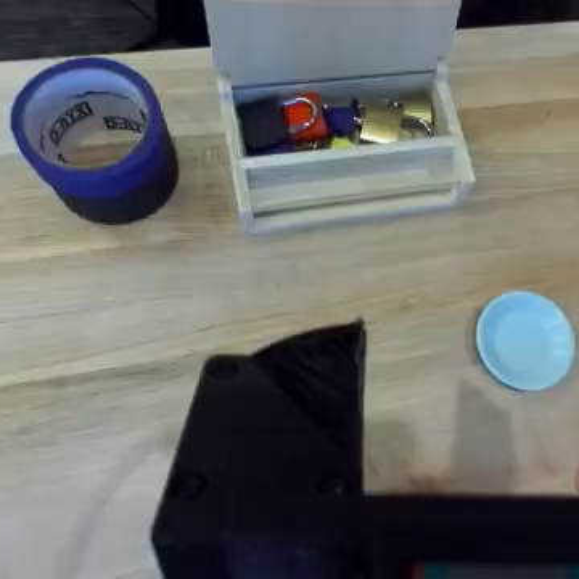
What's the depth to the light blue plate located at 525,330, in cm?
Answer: about 46.5 cm
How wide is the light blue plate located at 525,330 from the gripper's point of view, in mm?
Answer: about 79 mm
